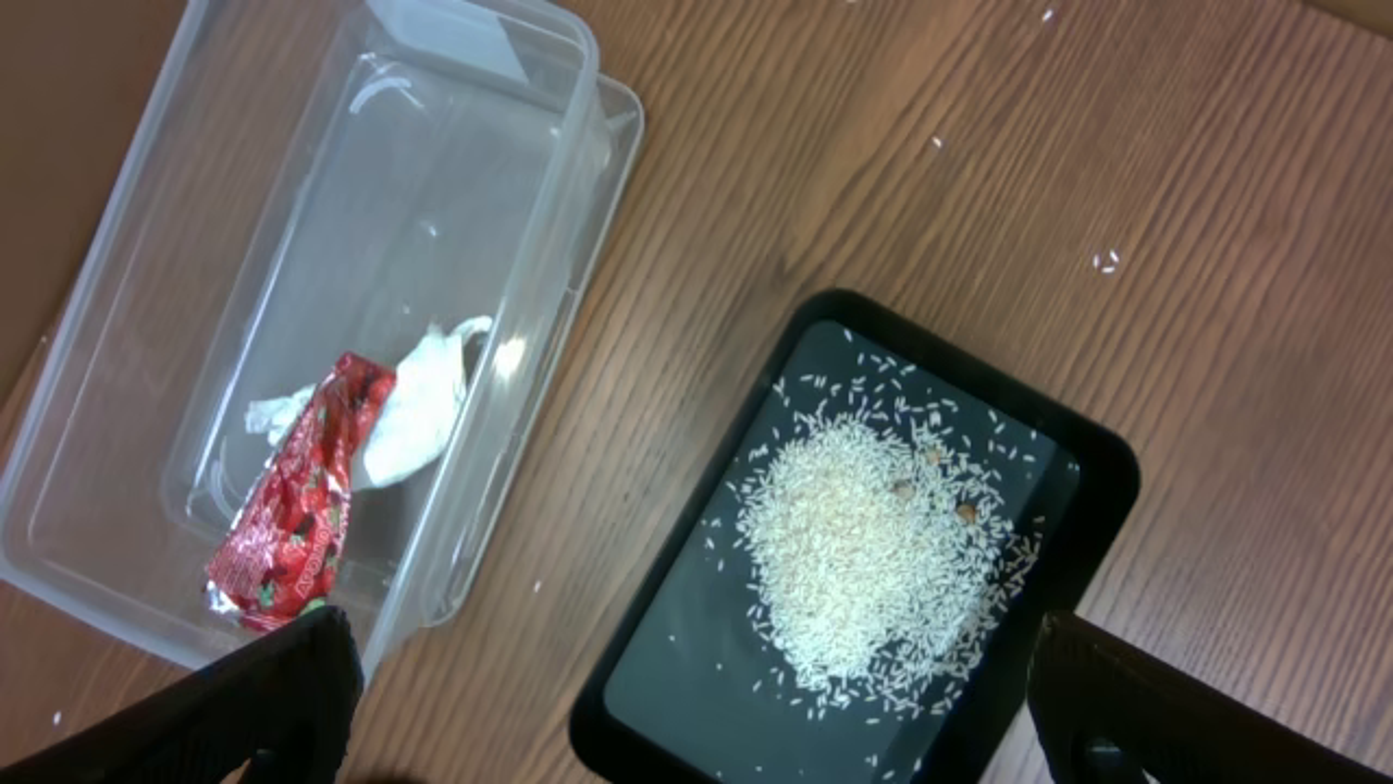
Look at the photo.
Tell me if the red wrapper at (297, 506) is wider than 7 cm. Nope
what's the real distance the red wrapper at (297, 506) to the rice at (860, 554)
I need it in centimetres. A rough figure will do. About 28 cm
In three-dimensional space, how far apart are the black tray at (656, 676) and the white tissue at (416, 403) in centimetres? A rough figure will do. About 19 cm
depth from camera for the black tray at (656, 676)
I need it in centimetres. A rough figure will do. About 38 cm
